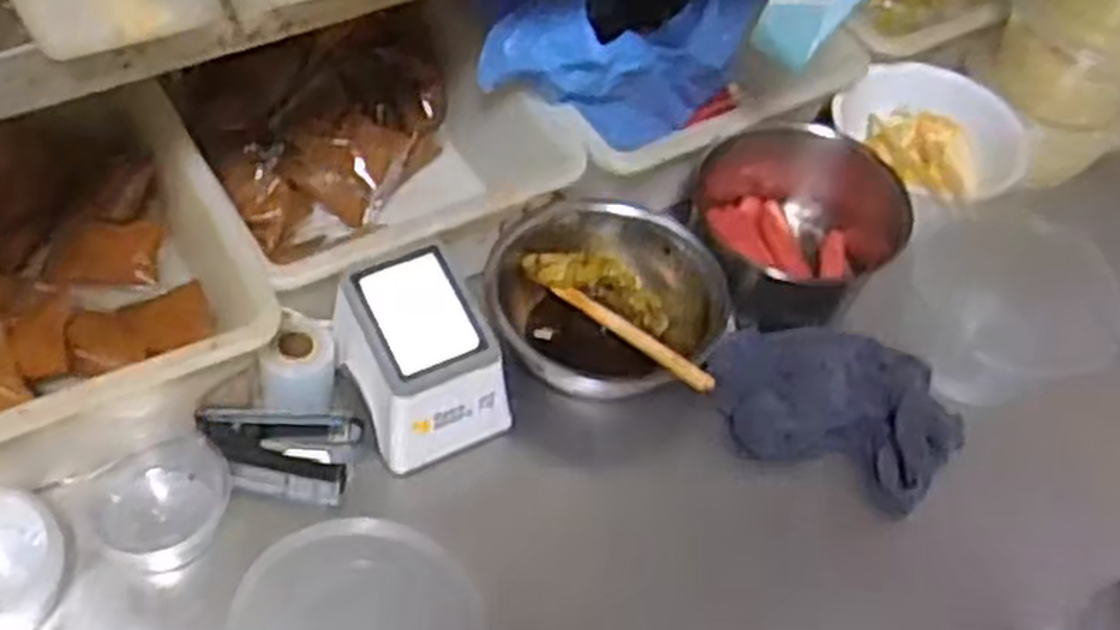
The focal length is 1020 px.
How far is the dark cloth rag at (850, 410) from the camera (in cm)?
79.9
